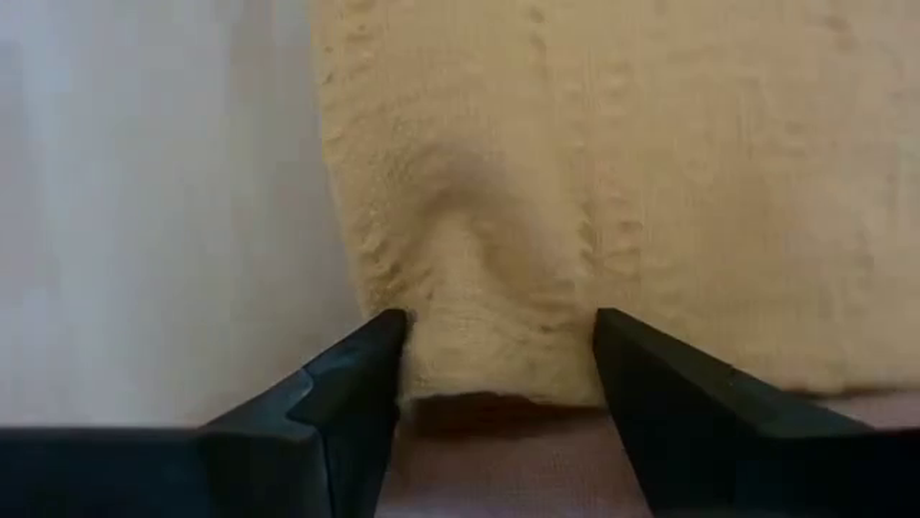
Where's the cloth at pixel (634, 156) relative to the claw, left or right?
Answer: right
